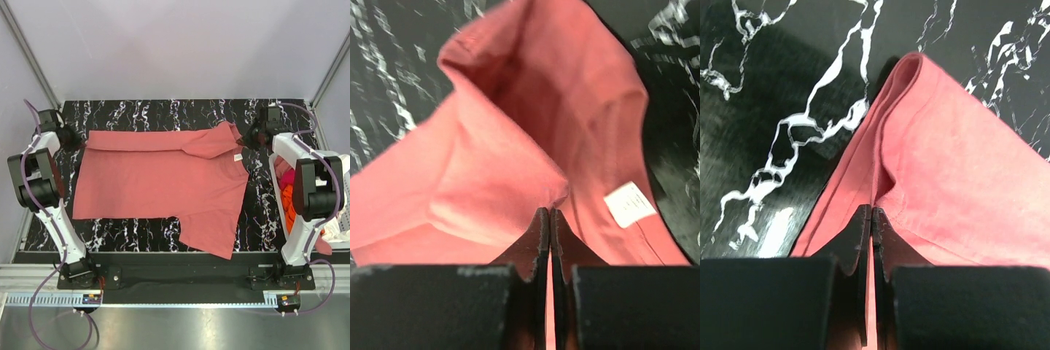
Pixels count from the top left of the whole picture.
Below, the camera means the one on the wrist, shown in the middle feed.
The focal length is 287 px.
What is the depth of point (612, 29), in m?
0.182
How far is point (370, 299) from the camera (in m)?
0.032
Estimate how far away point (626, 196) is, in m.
0.205
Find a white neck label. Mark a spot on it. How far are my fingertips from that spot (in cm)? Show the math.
Where the fingertips would meet: at (549, 215), depth ~ 14.9 cm
White neck label: at (629, 204), depth ~ 20.5 cm
Forward = object depth - fingertip depth = 20.5 - 14.9 = 5.6 cm
Right of the fingertips ~ 5.7 cm
Down from the fingertips ~ 0.0 cm
Total distance = sqrt(forward**2 + right**2 + down**2) = sqrt(5.6**2 + 5.7**2 + 0.0**2) = 8.0 cm
